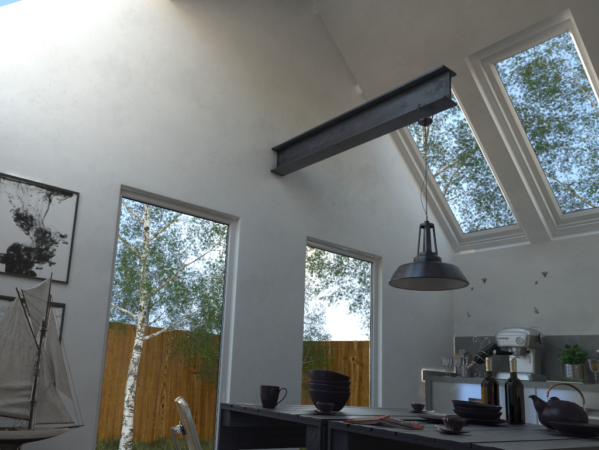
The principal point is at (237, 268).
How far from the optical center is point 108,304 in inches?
130

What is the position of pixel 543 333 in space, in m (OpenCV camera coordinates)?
(2.82, 0.60, 4.71)

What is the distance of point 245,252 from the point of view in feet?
12.9

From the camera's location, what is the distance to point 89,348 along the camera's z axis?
3.14 metres

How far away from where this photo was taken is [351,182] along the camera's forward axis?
4762 mm

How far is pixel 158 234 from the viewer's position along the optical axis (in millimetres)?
3623

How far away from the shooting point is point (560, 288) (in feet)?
15.3

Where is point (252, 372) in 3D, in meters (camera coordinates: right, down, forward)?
(0.12, 0.78, 3.83)

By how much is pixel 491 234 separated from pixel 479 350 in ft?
4.08

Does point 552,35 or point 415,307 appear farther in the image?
point 415,307

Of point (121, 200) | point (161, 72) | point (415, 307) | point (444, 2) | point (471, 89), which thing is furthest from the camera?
point (415, 307)

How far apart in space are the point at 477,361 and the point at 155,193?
336 cm

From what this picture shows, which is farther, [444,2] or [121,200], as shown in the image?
[444,2]

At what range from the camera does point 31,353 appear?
2515 millimetres

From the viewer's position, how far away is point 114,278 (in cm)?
339

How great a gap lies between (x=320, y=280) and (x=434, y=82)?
1916mm

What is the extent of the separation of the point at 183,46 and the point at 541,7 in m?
2.63

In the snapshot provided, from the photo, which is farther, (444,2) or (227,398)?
(444,2)

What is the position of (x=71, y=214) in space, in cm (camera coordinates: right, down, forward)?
(-102, -33, 317)

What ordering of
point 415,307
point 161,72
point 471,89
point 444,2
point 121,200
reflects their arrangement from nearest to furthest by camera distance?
point 121,200 < point 161,72 < point 444,2 < point 471,89 < point 415,307

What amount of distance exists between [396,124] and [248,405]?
200 centimetres

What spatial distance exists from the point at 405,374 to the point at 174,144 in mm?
3027

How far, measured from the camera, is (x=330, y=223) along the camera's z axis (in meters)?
4.52
